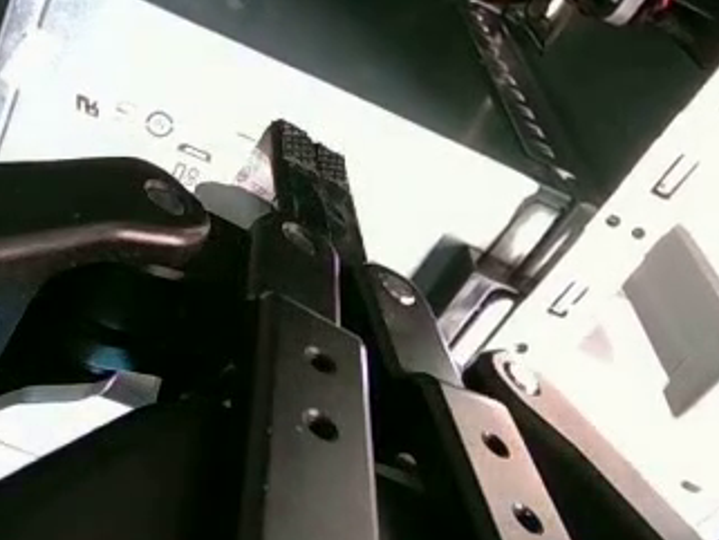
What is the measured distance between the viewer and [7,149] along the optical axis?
0.671 ft

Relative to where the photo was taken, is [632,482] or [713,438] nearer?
[632,482]

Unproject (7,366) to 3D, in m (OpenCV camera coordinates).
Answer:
(-0.042, 0.011, 0.100)

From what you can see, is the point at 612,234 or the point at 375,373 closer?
the point at 375,373

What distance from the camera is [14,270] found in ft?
0.30

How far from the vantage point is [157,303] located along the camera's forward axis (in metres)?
0.11

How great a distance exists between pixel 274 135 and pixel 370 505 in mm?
93

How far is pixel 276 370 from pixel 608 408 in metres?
0.42

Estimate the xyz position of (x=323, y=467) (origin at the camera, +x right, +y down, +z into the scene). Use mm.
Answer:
(-3, 18, 80)

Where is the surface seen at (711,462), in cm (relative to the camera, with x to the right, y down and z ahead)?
(19.1, 10.6, 51.5)

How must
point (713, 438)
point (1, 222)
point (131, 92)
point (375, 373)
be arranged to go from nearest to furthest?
point (1, 222), point (375, 373), point (131, 92), point (713, 438)

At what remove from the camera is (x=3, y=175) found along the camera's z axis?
3.93 inches

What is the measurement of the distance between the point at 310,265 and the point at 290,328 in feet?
0.09

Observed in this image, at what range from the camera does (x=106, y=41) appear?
0.19 m

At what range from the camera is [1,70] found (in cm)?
19.4

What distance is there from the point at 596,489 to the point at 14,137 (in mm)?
155

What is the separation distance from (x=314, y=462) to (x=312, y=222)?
6.2cm

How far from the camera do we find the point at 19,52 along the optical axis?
7.55 inches

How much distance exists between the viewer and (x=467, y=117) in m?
0.23

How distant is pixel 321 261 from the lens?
0.13m

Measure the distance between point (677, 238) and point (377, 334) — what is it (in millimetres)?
253

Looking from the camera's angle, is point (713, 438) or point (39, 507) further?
point (713, 438)

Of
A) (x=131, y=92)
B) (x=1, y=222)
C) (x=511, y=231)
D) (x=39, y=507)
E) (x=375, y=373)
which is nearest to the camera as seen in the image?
(x=39, y=507)
